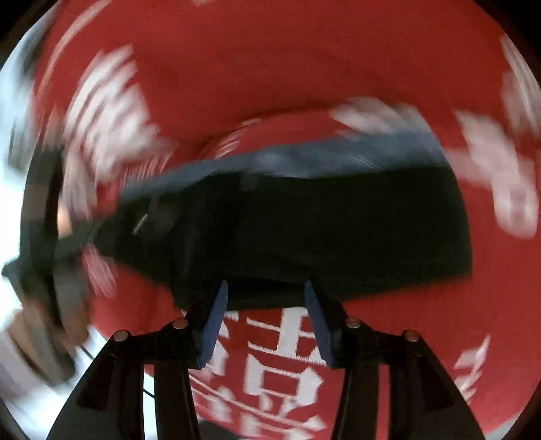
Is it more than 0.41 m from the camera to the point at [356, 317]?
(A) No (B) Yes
A
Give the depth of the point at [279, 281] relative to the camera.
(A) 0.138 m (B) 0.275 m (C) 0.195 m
C
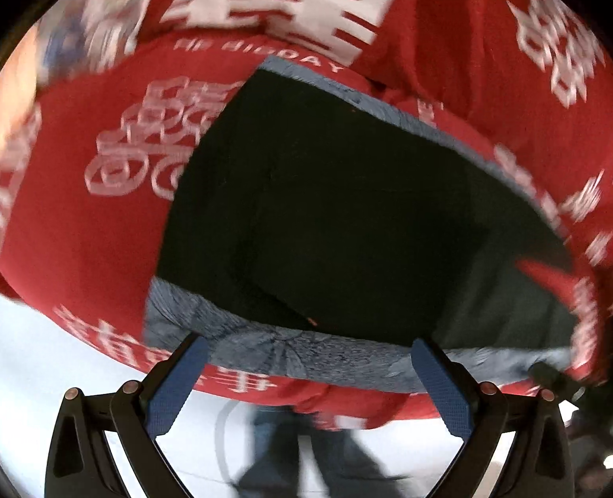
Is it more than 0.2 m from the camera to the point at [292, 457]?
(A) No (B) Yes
B
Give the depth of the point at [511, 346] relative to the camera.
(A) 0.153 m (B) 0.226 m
B
